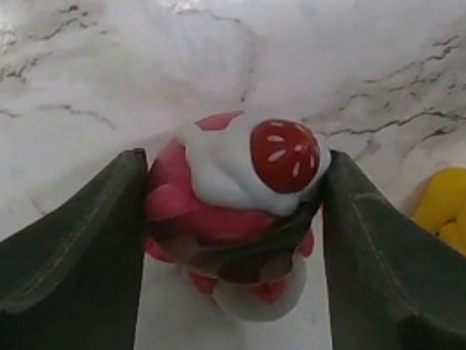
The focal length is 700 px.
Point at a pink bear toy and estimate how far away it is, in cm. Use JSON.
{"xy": [234, 183], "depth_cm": 12.3}
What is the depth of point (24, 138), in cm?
17.2
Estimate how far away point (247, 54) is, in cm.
18.3
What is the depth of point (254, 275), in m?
0.136
